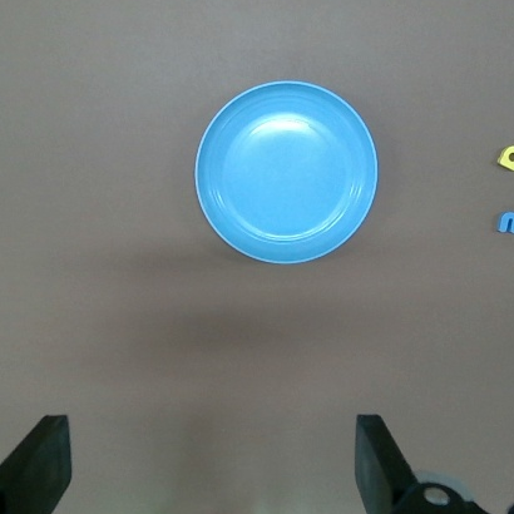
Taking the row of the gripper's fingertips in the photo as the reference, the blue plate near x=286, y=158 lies above it.
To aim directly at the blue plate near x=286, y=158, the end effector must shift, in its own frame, up.
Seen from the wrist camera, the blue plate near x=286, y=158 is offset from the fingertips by 5.6 centimeters right.
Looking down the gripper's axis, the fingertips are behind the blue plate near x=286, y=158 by 38.4 centimeters.
